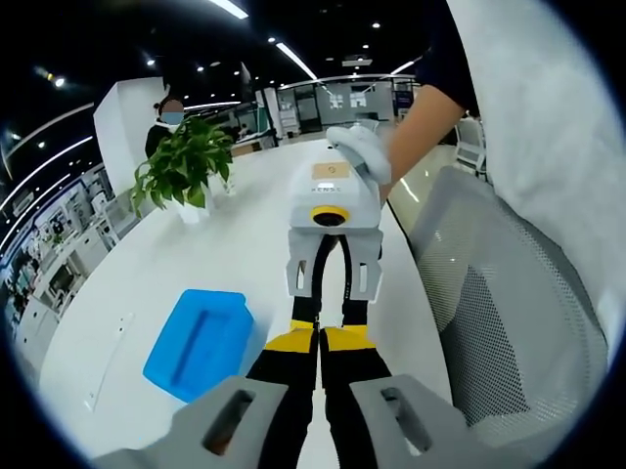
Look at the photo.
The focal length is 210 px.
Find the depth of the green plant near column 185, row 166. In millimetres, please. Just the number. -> 431
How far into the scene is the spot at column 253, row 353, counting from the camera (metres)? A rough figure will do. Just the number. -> 0.23
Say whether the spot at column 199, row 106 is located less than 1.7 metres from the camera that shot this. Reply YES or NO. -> NO
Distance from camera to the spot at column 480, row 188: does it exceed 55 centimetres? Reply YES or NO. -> NO
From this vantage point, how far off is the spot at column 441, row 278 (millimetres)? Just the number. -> 274
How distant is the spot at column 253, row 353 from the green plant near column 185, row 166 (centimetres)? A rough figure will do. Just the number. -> 46
